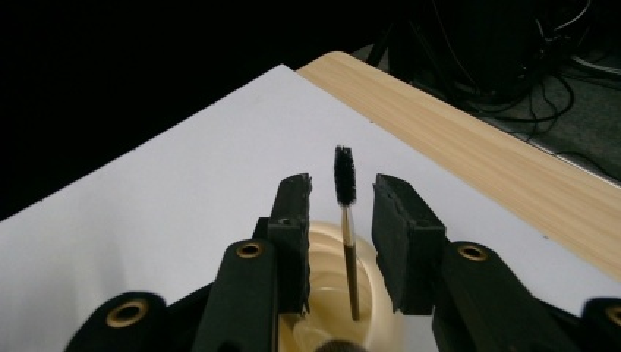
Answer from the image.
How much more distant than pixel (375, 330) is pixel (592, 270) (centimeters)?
8.3 centimetres
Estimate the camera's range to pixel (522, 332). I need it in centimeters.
4.7 centimetres
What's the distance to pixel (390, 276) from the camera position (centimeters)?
8.6 centimetres
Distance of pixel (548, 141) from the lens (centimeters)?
113.5 centimetres
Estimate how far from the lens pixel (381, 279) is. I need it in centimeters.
15.3 centimetres
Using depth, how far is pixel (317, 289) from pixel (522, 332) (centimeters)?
19.9 centimetres
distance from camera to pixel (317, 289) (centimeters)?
23.5 centimetres
